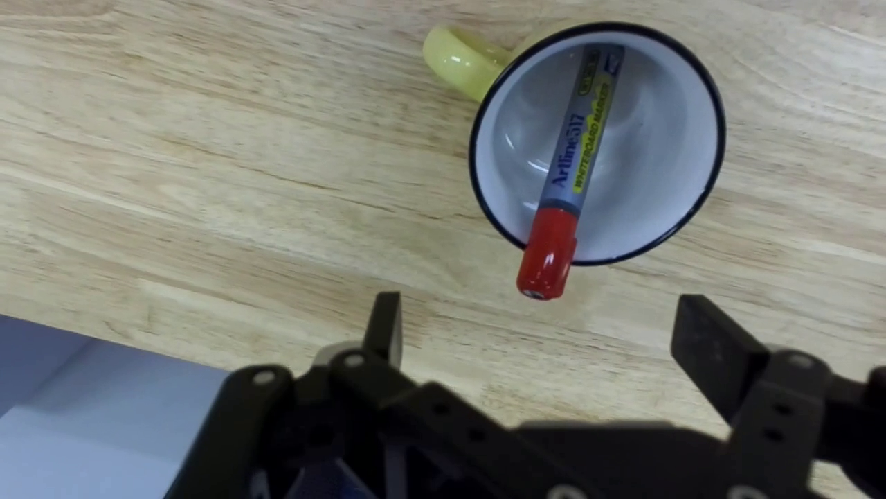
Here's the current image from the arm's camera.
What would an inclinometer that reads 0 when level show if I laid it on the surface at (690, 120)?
around 80 degrees
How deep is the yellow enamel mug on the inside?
around 3.1 inches
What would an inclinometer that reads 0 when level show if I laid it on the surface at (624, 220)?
around 77 degrees
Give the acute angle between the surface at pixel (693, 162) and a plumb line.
around 12 degrees
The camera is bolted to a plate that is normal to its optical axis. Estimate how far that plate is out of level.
around 30 degrees
